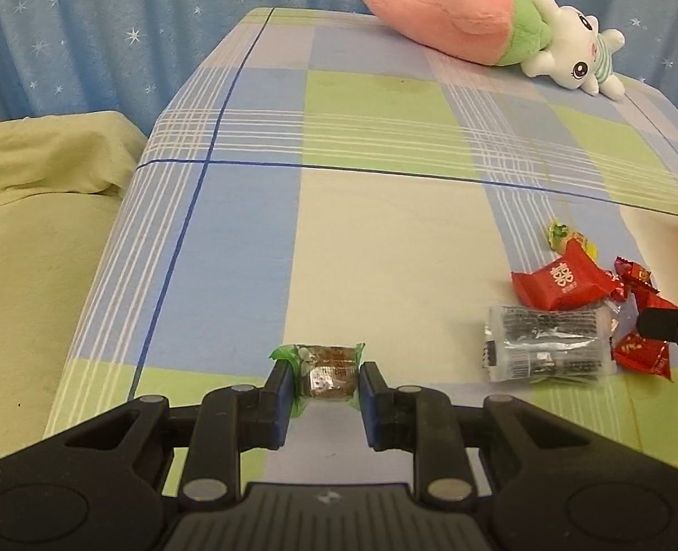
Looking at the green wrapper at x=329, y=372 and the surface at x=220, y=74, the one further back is the surface at x=220, y=74.
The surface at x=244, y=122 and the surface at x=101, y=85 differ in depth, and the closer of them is the surface at x=244, y=122.
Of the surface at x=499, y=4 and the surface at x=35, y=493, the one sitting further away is the surface at x=499, y=4.
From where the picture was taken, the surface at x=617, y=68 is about 62.9 cm away.
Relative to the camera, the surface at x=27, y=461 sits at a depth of 5.5 cm.
